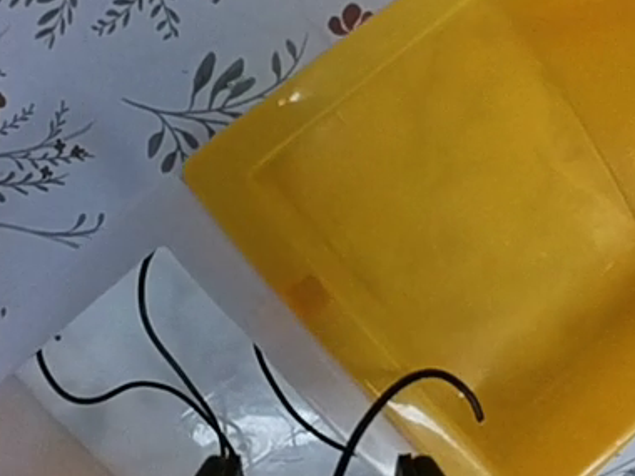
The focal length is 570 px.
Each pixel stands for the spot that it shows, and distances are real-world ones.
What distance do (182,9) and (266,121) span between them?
0.090 m

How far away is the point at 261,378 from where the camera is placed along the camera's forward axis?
0.643 ft

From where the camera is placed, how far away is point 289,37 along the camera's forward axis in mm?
175

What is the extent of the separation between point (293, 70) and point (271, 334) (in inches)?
3.83

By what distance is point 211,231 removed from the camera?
0.351 feet

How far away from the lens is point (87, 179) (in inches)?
6.98

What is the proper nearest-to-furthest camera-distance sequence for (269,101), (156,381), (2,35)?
(269,101) → (2,35) → (156,381)

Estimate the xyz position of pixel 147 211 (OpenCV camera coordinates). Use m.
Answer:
(-0.032, -0.005, 0.105)

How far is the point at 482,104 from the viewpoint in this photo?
7.19 inches

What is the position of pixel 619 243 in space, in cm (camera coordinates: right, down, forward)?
(11.6, 0.4, 19.9)

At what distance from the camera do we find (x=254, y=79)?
17.6cm

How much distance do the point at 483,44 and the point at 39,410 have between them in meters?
0.204

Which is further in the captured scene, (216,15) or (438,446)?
(216,15)

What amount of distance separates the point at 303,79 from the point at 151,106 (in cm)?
9.0

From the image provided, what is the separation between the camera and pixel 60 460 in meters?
0.179

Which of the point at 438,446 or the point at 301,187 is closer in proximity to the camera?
the point at 438,446

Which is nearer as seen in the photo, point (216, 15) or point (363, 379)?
point (363, 379)

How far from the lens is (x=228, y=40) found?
17.3 cm

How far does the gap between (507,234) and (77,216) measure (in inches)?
5.82

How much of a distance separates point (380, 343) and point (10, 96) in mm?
144

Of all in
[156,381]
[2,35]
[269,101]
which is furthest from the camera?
[156,381]

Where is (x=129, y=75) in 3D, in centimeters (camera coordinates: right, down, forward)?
(-6.1, -5.2, 17.2)

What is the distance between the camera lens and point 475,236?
0.631ft
